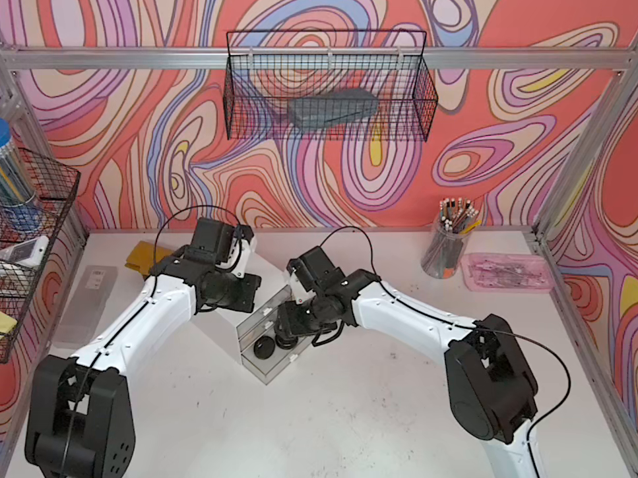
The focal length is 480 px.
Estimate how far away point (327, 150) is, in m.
1.102
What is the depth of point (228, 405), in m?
0.937
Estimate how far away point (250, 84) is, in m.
0.981
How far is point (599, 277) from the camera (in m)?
1.052
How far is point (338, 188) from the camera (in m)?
1.176
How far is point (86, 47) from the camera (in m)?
0.905
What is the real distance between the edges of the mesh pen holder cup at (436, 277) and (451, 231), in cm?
12.4
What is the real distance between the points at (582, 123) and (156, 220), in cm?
101.4
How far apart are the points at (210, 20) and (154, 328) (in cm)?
62.2
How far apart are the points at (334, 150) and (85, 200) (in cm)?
61.9
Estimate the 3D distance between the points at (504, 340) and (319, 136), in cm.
65.9
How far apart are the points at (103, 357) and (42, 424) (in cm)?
8.4
